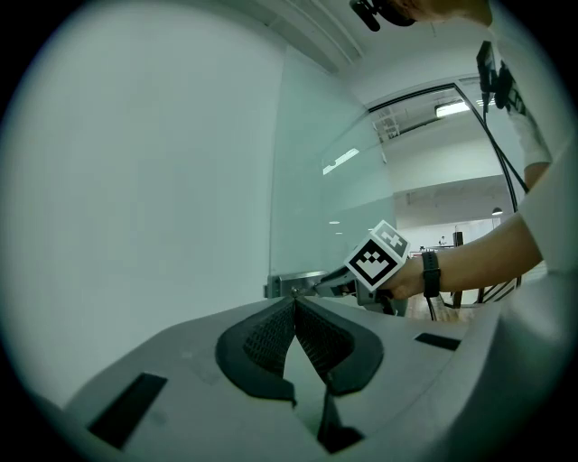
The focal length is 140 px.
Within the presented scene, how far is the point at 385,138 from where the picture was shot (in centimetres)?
233.8

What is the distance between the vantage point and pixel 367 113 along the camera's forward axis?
3.048 ft

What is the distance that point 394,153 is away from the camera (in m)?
2.31
